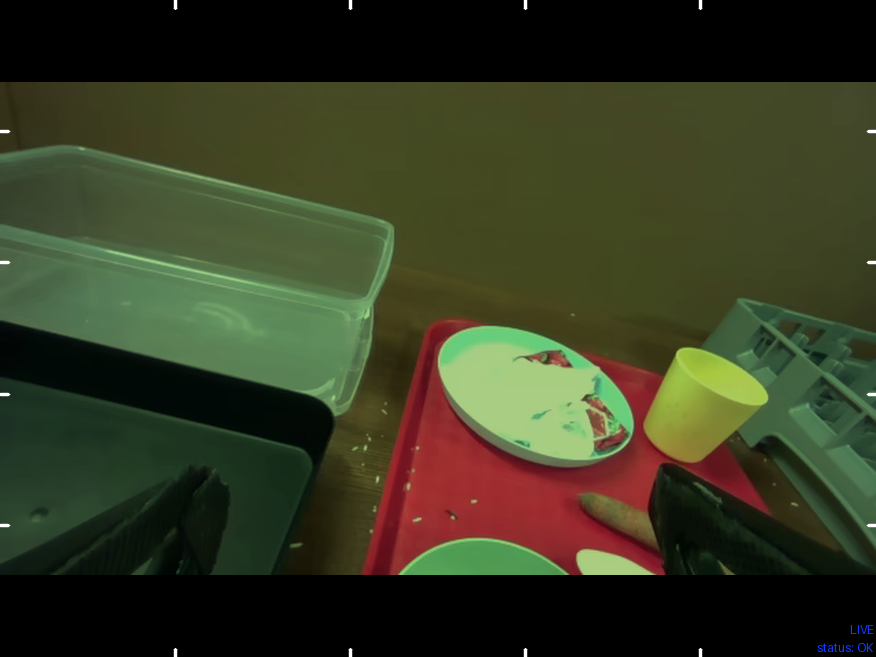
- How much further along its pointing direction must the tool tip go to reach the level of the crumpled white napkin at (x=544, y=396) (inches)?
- 10.6 inches
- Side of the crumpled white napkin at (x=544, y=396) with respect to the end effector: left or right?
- right
